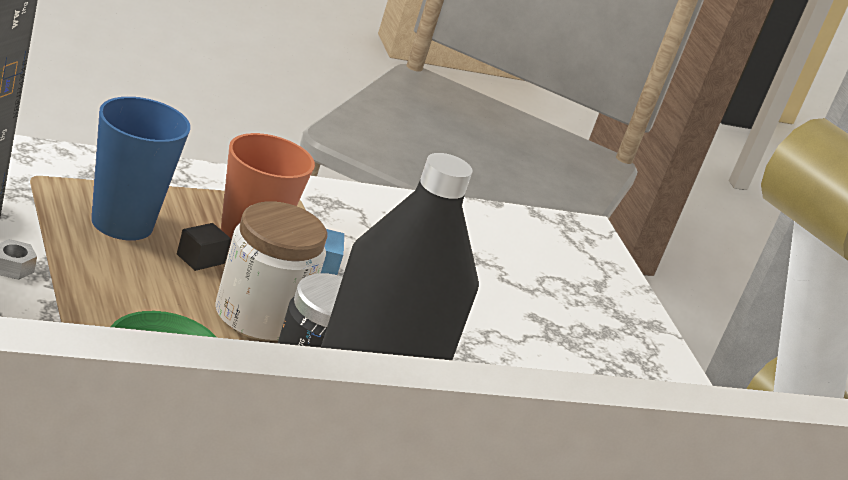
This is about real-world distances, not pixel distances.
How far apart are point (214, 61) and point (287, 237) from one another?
2.194 metres

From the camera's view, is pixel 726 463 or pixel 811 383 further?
pixel 811 383

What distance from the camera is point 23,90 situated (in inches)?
116.96

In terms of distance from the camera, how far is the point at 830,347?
41.52 inches

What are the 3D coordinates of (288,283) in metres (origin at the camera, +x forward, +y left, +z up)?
(1.228, 0.113, -0.036)

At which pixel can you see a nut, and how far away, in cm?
[16,259], 123.3 cm

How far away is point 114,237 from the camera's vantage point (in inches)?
52.43

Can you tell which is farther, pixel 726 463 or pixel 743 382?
pixel 743 382

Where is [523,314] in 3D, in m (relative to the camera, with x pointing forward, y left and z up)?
(1.430, -0.097, -0.072)

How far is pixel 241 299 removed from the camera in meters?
1.240

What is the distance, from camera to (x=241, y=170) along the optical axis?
1.326m

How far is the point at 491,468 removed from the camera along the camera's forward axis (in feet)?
1.927

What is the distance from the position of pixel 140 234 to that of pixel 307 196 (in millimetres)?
222

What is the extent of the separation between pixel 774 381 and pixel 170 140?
1.801 feet

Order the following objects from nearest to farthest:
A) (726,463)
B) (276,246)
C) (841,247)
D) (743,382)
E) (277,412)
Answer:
(277,412)
(726,463)
(841,247)
(276,246)
(743,382)

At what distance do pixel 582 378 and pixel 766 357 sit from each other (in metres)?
2.163

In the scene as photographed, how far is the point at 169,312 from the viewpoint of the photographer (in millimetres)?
1225

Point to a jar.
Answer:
[268,267]

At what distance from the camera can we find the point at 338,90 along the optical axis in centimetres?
340.9
